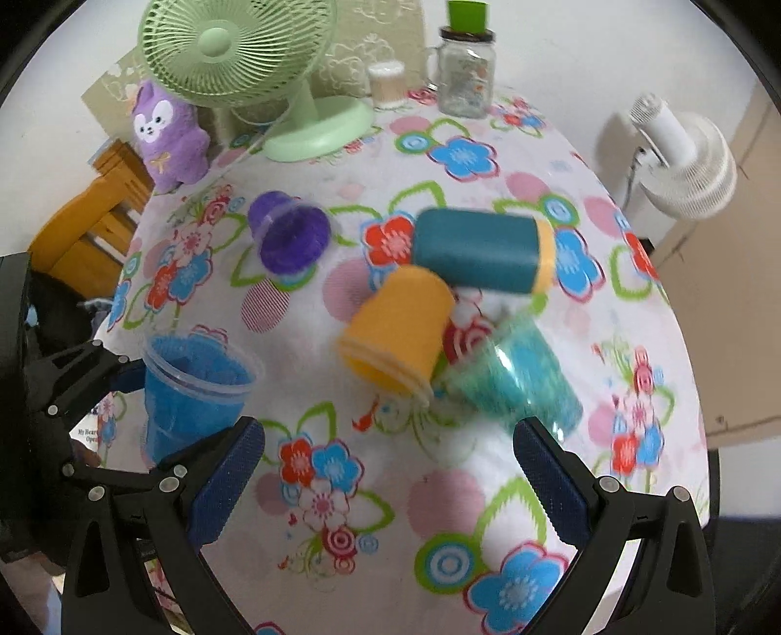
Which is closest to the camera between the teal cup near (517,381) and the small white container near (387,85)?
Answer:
the teal cup
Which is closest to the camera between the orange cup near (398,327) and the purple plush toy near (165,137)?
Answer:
the orange cup
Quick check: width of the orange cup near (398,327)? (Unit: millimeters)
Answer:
58 millimeters
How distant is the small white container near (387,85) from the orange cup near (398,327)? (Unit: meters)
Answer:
0.395 meters
